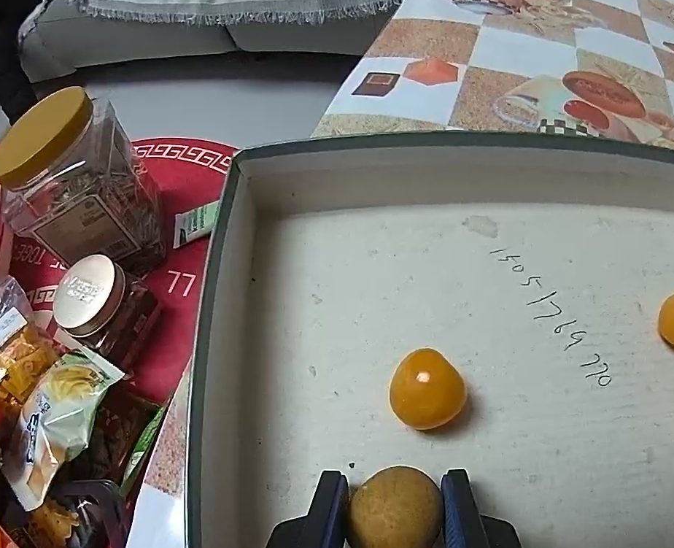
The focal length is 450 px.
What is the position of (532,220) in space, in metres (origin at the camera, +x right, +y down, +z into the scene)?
(0.076, -0.024, 0.166)

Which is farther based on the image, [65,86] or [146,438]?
[65,86]

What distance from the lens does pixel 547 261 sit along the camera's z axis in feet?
0.506

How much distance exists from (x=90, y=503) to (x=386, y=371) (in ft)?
0.797

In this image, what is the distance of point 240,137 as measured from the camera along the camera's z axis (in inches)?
43.14

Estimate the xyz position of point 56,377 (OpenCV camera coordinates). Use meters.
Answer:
(-0.214, 0.065, 0.285)

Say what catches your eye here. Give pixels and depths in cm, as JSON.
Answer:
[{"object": "tan longan", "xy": [392, 516], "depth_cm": 9.2}, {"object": "shallow white box", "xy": [274, 184], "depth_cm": 16.9}]

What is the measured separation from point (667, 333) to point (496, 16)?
0.852 feet

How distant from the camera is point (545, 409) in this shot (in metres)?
0.124

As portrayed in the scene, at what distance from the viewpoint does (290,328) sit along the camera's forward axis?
15.2 cm

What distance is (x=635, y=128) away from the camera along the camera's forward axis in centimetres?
20.3

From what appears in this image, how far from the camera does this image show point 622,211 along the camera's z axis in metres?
0.167

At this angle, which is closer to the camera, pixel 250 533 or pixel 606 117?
pixel 250 533

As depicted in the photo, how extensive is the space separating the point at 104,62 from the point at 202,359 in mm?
1594

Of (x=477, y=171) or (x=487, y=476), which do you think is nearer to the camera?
(x=487, y=476)

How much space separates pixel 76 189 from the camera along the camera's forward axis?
0.328 meters

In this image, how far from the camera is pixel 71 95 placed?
12.83 inches

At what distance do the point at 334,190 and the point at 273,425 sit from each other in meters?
0.090
